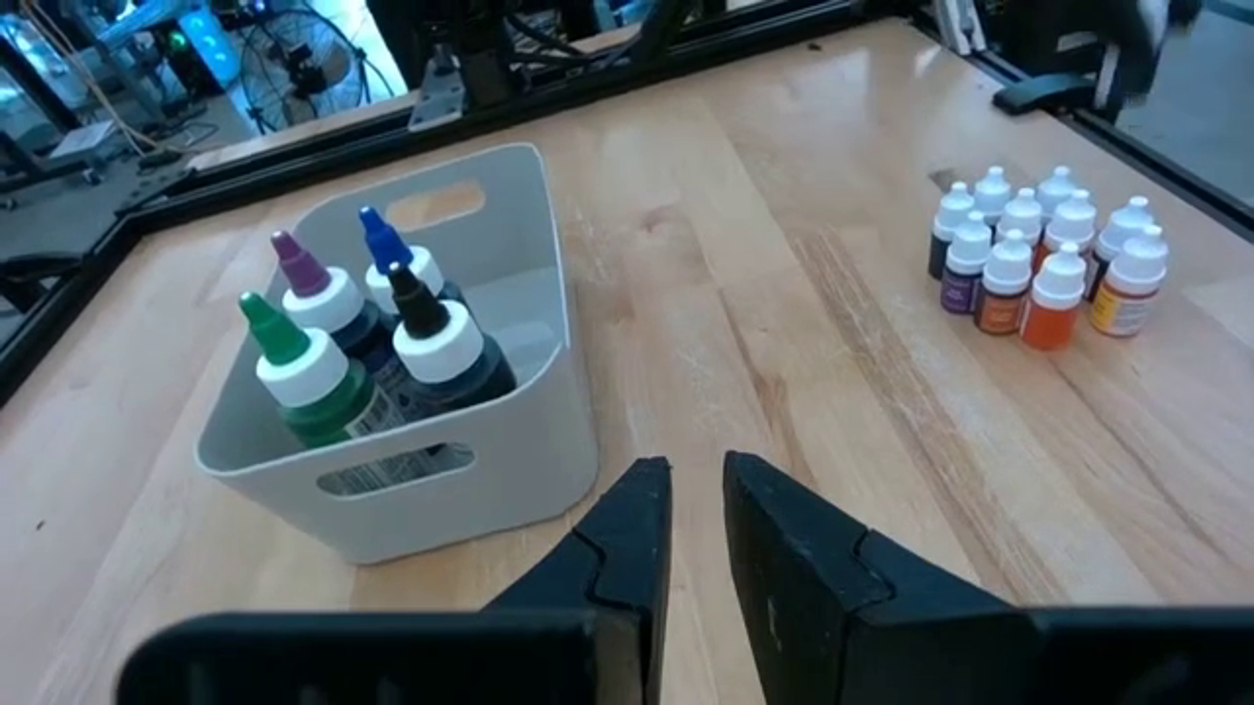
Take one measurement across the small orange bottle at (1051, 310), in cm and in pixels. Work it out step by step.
True size ~ 4.6 cm
Endpoints: (1041, 350), (1071, 242)
Size in pixels = sqrt((1071 - 1041)**2 + (350 - 242)**2) = 112 px
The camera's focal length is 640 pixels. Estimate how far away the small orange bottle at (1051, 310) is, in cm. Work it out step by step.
Distance = focal length * true size / size in pixels = 640 * 4.6 / 112 = 26.3 cm
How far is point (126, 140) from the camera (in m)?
3.33
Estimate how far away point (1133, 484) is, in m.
0.22
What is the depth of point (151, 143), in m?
3.38
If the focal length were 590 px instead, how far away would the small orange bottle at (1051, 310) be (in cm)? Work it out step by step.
Distance = focal length * true size / size in pixels = 590 * 4.6 / 112 = 24.2 cm
